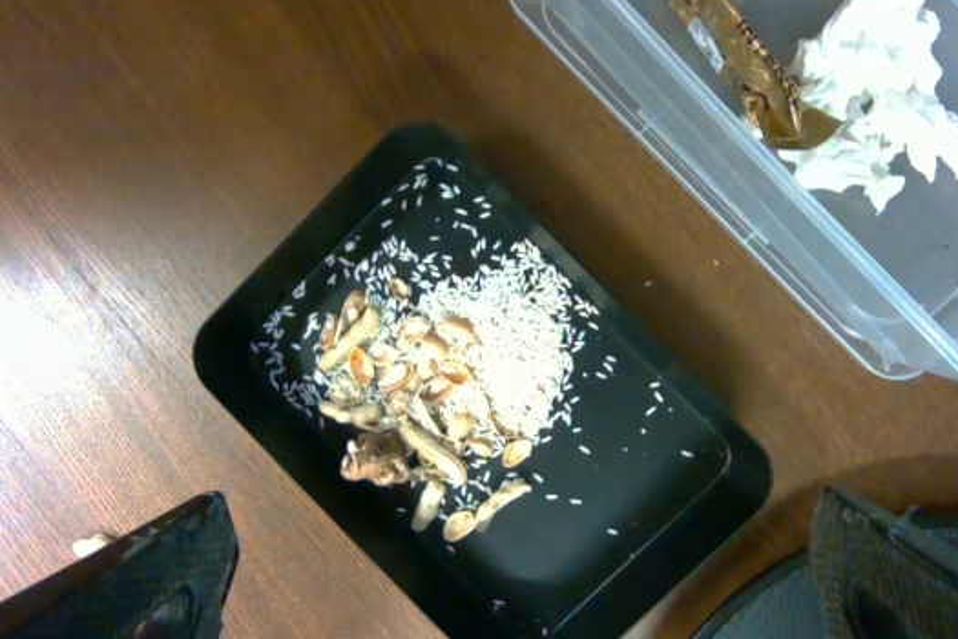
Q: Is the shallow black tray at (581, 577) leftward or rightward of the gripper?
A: right
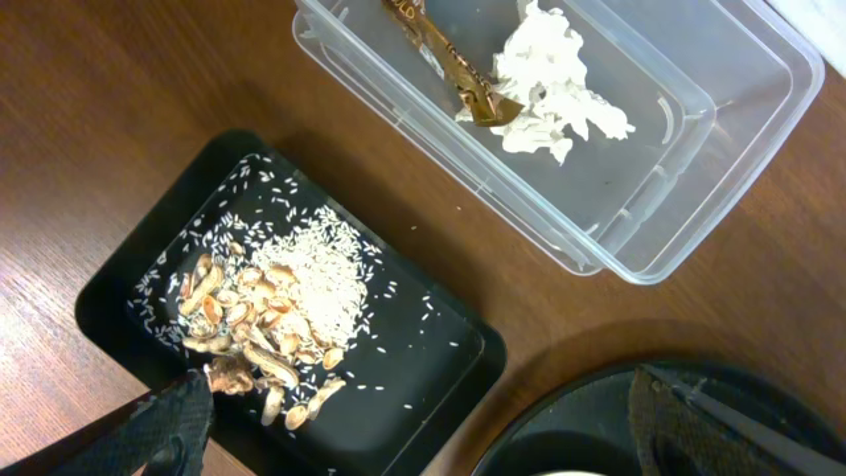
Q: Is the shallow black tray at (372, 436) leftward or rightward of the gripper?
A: left
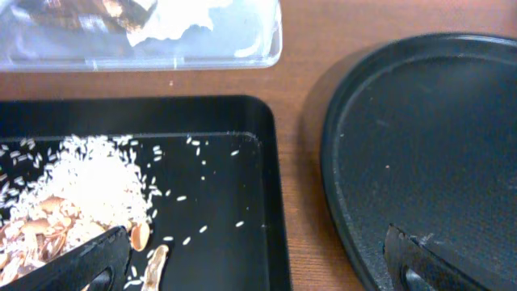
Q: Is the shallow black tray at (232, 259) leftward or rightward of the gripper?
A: left
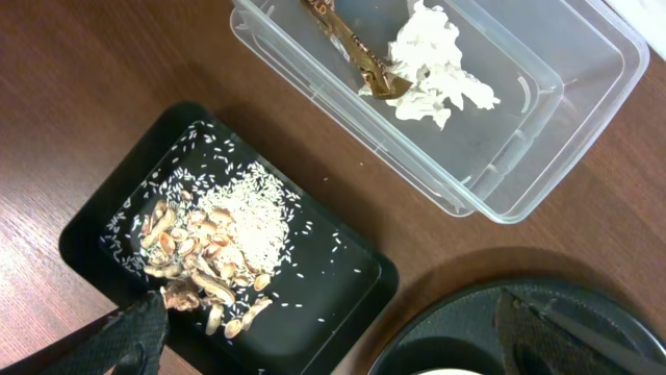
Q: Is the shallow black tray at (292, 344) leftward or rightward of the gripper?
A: left
